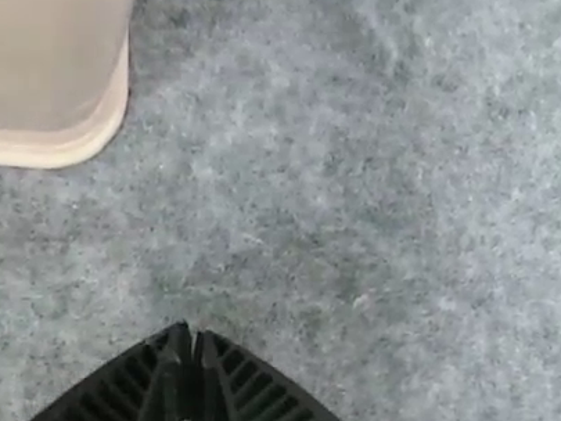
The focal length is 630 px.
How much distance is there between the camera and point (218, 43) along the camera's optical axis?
0.499 ft

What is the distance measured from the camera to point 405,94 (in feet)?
0.541

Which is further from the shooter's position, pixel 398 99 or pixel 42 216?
pixel 398 99

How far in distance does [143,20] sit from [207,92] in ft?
0.073

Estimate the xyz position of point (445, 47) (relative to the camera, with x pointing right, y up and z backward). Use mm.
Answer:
(42, 42, -169)

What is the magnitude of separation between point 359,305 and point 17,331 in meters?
0.080

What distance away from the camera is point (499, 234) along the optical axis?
170 mm

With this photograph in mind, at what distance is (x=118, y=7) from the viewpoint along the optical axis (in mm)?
80

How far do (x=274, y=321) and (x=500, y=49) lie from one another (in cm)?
9.4

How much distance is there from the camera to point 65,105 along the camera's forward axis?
0.114 meters

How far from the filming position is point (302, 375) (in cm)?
15.0

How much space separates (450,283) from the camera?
0.164m

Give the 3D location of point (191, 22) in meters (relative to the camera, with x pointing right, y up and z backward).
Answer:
(-0.021, 0.045, -0.151)

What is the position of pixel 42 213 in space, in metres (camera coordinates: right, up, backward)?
(-0.053, -0.001, -0.137)

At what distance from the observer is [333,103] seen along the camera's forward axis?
15.9 cm

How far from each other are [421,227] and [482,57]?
48mm

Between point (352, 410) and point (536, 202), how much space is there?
7.4 centimetres

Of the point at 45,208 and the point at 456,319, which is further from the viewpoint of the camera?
the point at 456,319

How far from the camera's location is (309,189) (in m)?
0.155

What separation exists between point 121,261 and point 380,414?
73mm
